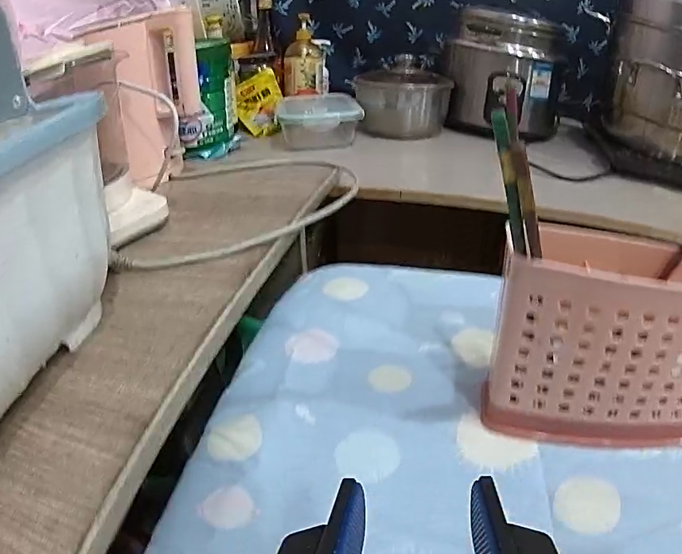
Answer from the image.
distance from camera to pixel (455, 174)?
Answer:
73.0 cm.
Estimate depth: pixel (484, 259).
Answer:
82.5 cm.
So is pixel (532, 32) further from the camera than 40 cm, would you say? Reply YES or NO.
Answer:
YES.
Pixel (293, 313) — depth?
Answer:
49.0 cm.
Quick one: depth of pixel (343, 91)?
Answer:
124.9 cm.
